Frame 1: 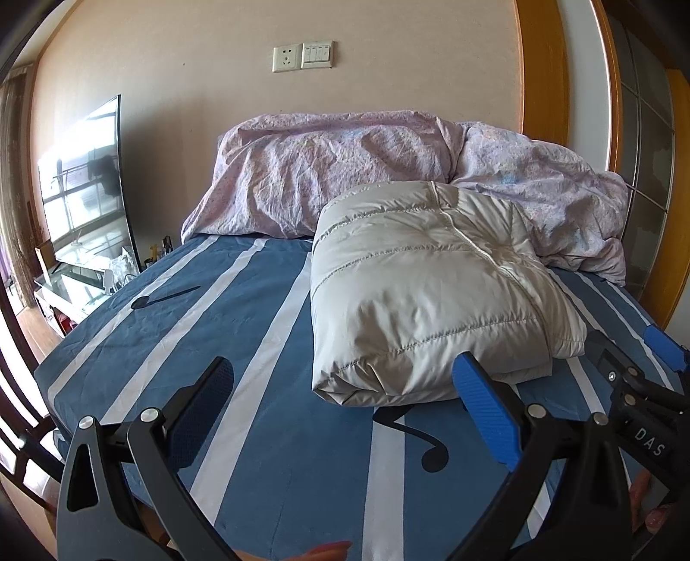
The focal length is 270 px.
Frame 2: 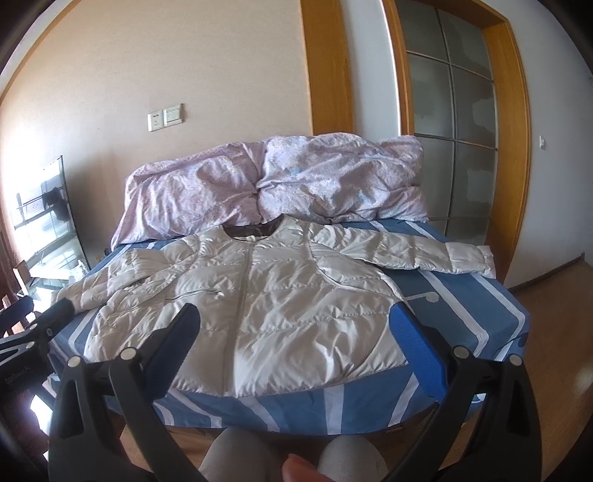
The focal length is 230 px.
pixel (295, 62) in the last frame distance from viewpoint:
0.668 m.
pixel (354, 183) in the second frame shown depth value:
0.711 m.
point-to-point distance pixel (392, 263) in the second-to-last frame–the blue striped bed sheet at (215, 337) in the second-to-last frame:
0.225 m.
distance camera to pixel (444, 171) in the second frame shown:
1.124 m.
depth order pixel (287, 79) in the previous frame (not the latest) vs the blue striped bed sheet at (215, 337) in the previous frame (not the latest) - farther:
Pixel (287, 79) in the previous frame (not the latest).
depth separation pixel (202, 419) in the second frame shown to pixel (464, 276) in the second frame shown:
0.058 m.
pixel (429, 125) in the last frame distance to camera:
1.009 m.
